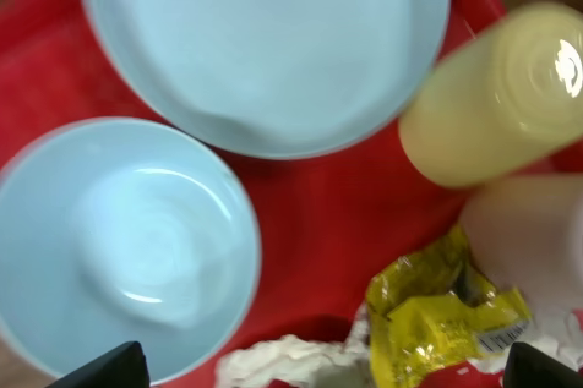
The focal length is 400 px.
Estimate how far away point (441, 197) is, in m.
0.236
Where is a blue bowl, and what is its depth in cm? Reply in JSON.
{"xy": [114, 245], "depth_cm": 21.5}
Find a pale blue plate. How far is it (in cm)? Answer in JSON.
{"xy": [267, 61], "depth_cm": 22.0}
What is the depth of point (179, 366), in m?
0.187
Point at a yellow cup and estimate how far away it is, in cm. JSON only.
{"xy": [506, 91], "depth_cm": 15.0}
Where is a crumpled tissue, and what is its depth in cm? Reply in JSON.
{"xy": [285, 366], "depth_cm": 20.7}
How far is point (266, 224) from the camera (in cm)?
22.6
